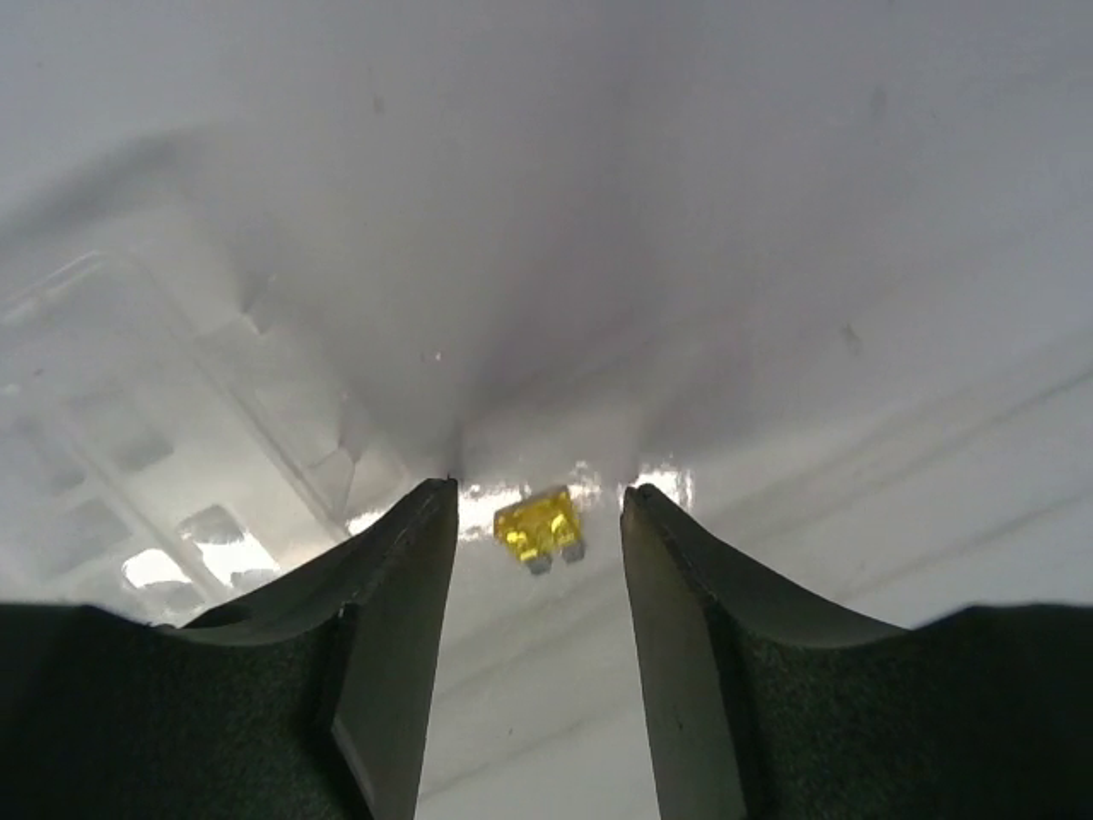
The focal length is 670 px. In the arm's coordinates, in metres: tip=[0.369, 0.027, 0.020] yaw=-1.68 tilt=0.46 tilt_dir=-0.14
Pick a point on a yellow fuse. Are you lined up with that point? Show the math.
Yellow fuse: at (537, 528)
Going straight down, the gripper lands at: (526, 478)
Gap right in the image ~ 0.003 m
Gap up in the image ~ -0.014 m
Image right, in the arm's axes = (cos(yaw), sin(yaw)) = (cos(-1.68), sin(-1.68)) = (-0.109, -0.994)
Image up, in the arm's axes = (-sin(yaw), cos(yaw)) = (0.994, -0.109)
Move = gap right * image right + gap up * image up = 0.003 * (-0.109, -0.994) + (-0.014) * (0.994, -0.109) = (-0.014, -0.001) m
New position = tip + move = (0.369, 0.027) + (-0.014, -0.001) = (0.355, 0.026) m
Length of the move = sqrt((-0.014)**2 + (-0.001)**2) = 0.014 m
Lined up (within 0.02 m)? 0.014 < 0.02, so yes
